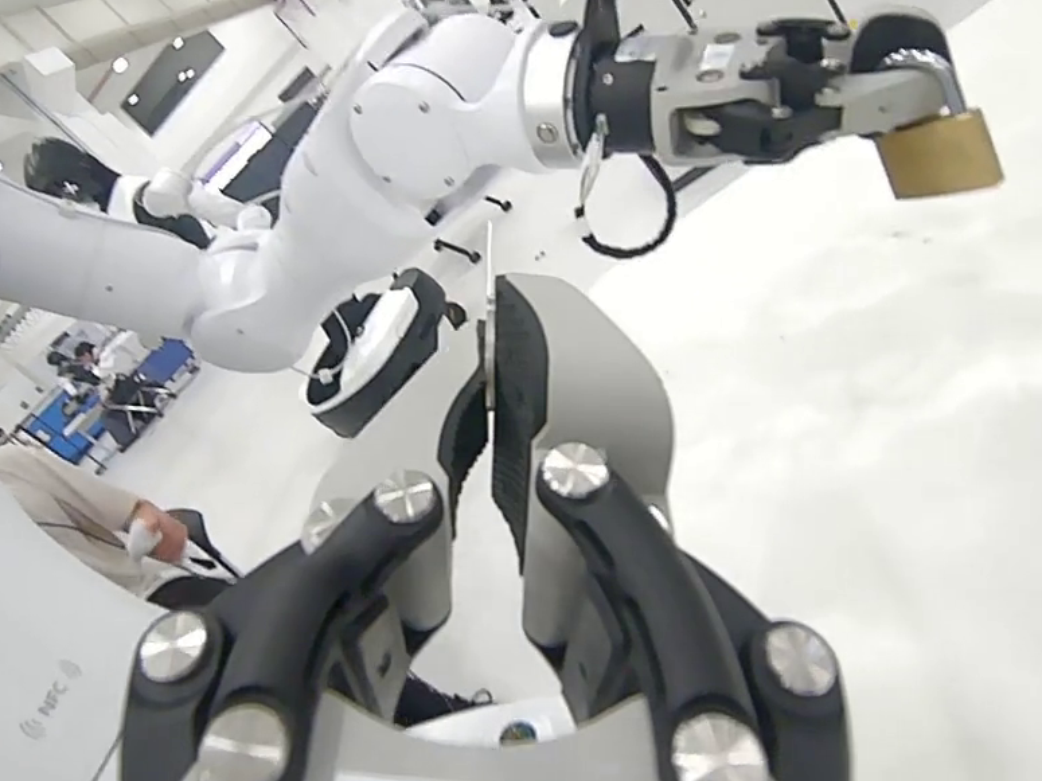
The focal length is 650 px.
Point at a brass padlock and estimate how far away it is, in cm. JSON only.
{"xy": [943, 156], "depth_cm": 26.2}
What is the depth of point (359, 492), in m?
0.089
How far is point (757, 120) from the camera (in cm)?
26.7
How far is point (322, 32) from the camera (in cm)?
563.0
